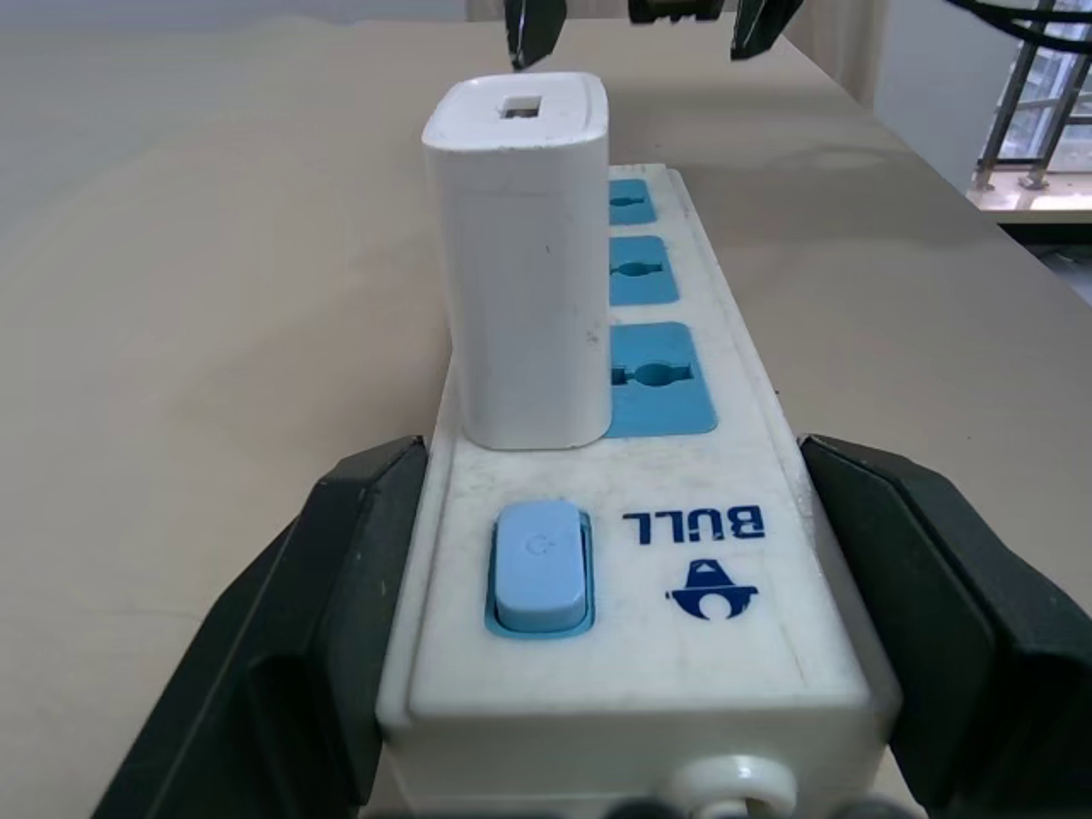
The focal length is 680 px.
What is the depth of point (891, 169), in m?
0.288
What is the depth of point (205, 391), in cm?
17.0
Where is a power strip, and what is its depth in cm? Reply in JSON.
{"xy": [726, 674], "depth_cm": 7.0}
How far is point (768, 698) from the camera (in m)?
0.068
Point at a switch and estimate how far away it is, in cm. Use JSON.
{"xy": [540, 584], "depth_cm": 7.5}
